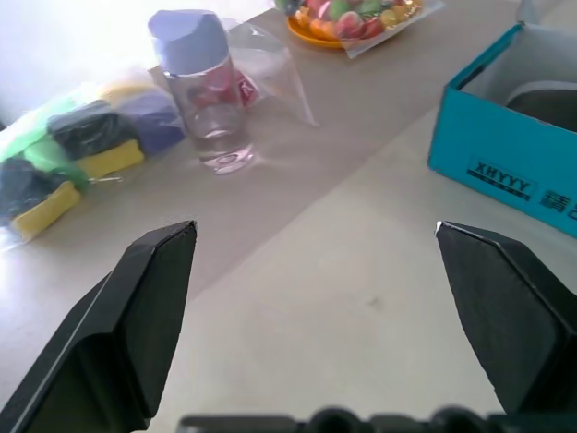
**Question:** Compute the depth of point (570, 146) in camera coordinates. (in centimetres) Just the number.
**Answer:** 21.8

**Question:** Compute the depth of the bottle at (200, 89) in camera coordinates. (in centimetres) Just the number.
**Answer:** 27.7

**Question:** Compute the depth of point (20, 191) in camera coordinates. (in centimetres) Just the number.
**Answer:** 34.4

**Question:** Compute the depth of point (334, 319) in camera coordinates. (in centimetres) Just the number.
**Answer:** 24.5

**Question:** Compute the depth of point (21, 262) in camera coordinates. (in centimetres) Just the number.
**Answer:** 34.3

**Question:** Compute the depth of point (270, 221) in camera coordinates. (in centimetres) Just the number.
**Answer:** 31.1

